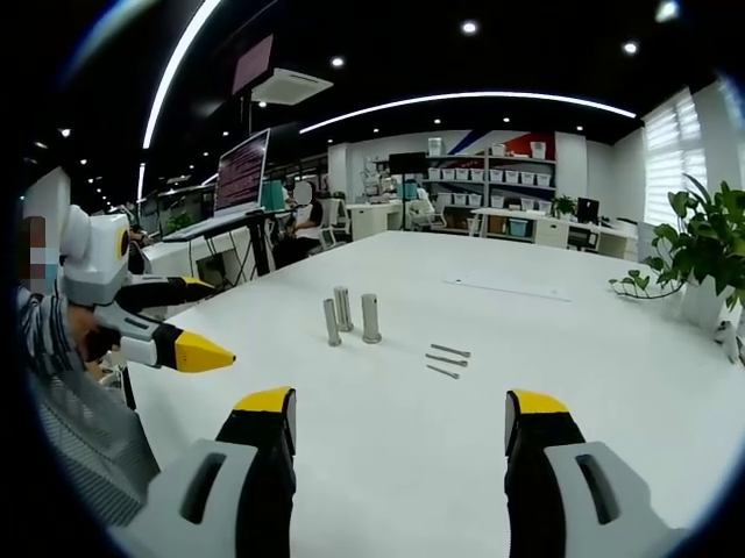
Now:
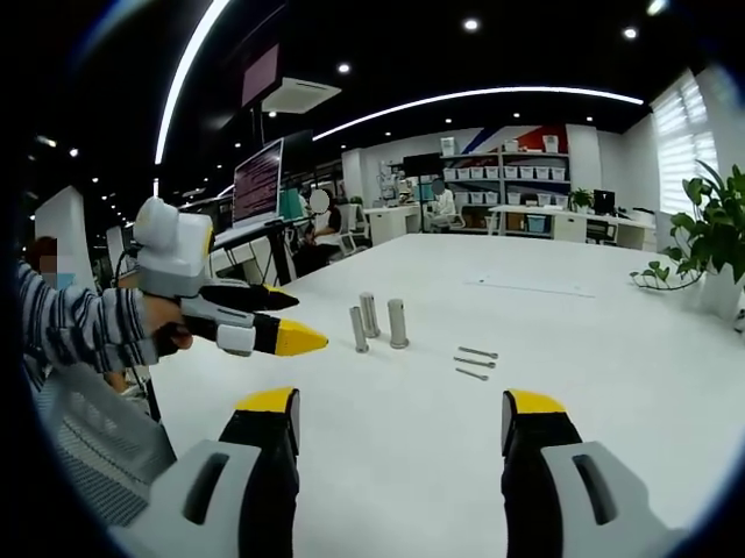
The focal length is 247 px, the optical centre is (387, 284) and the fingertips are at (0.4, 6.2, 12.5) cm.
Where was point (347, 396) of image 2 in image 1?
[318, 389]
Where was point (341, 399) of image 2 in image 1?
[312, 392]
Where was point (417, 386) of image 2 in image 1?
[388, 381]
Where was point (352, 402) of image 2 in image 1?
[323, 395]
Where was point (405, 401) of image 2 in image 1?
[376, 396]
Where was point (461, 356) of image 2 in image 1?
[433, 353]
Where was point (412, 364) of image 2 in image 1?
[385, 359]
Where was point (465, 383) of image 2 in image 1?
[437, 380]
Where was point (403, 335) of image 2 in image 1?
[376, 330]
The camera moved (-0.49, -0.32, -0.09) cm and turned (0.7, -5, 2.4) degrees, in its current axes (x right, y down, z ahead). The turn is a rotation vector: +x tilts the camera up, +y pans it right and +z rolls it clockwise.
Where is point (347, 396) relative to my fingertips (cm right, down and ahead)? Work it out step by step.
In image 1: (318, 389)
Lens distortion: small
Without the rotation = (318, 389) rotated by (-0.7, 5, -2.4) degrees = (345, 393)
Disparity in y = 393 - 396 = -3 px, too small to triangulate
Depth ≈ 24.3 cm
Right of the camera ≈ -4.3 cm
Down from the camera ≈ 12.1 cm
From the fingertips = (right, down, depth) - fingertips = (-4.3, 12.1, 24.3) - (0.4, 6.2, 12.5) = (-4.7, 5.9, 11.8) cm
Would closing now pinch that exact spot? no
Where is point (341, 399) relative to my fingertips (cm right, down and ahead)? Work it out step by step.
In image 1: (312, 392)
Lens distortion: small
Without the rotation = (312, 392) rotated by (-0.7, 5, -2.4) degrees = (339, 396)
Disparity in y = 396 - 399 = -3 px, too small to triangulate
Depth ≈ 24.0 cm
Right of the camera ≈ -4.9 cm
Down from the camera ≈ 12.3 cm
From the fingertips = (right, down, depth) - fingertips = (-4.9, 12.3, 24.0) - (0.4, 6.2, 12.5) = (-5.3, 6.1, 11.5) cm
Would closing now pinch that exact spot? no
